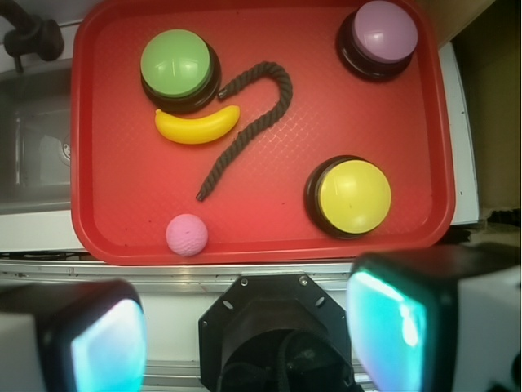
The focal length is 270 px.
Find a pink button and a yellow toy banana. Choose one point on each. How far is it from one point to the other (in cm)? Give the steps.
Pink button: pixel (382, 36), depth ≈ 27.7 cm
Yellow toy banana: pixel (197, 126), depth ≈ 28.8 cm
Offset in the image plane ≈ 22.2 cm
Depth offset = 28.8 - 27.7 = 1.1 cm
Total distance = √(offset in the image plane² + depth offset²) = √(22.2² + 1.1²) = 22.2 cm
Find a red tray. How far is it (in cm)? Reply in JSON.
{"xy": [98, 203], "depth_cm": 30.2}
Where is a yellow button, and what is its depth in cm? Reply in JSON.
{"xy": [351, 196], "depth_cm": 26.2}
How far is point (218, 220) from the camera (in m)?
0.30
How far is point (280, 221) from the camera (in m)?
0.30
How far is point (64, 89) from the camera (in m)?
0.31
